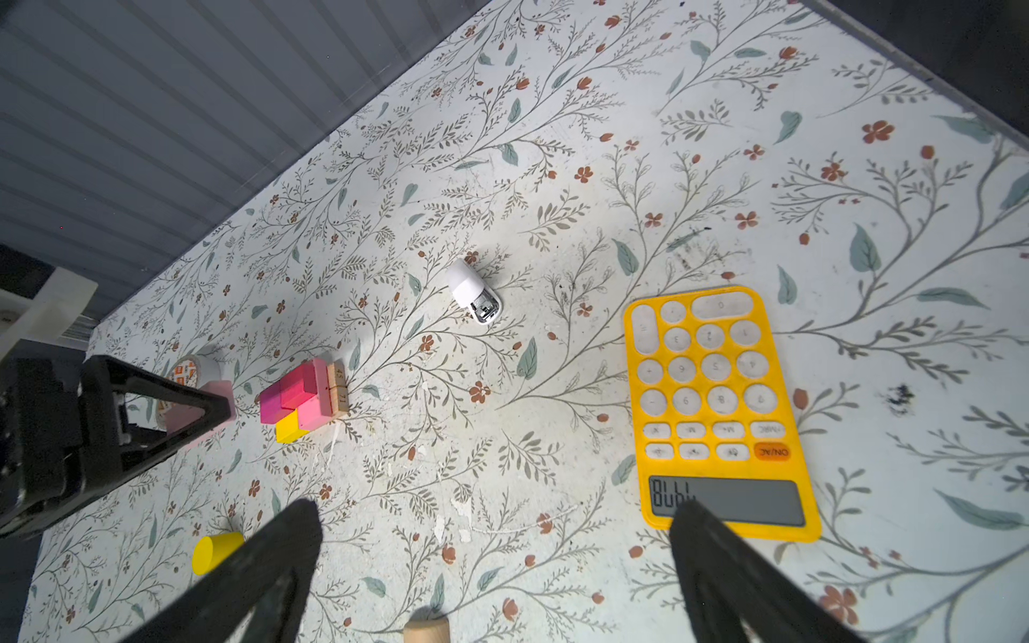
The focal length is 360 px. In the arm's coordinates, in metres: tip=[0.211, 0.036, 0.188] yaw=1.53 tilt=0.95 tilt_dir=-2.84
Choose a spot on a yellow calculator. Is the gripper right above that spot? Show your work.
Yellow calculator: at (719, 411)
Going straight down, the gripper lands at: (606, 494)
Offset right in the picture: about 0.075 m
Offset up in the picture: about 0.043 m
Picture right, in the arm's axes = (cos(yaw), sin(yaw)) = (cos(1.53), sin(1.53)) = (0.041, 0.999)
Picture up, in the arm's axes = (-sin(yaw), cos(yaw)) = (-0.999, 0.041)
Move = offset right * picture right + offset up * picture up = 0.075 * (0.041, 0.999) + 0.043 * (-0.999, 0.041) = (-0.040, 0.077) m
Goal = tip + move = (0.211, 0.036) + (-0.040, 0.077) = (0.171, 0.113) m
Distance to move = sqrt((-0.040)^2 + 0.077^2) = 0.087 m
Lined up (within 0.02 m)? 0.087 >= 0.02, so no
